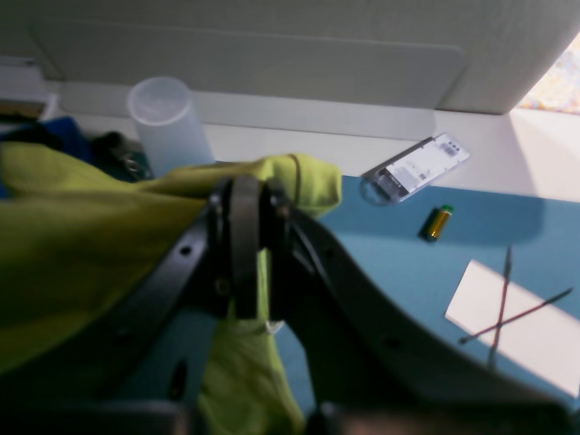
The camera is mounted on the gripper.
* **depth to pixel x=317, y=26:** 37.3 centimetres
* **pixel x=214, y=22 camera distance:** 37.1 centimetres
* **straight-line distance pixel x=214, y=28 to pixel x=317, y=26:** 11.8 centimetres
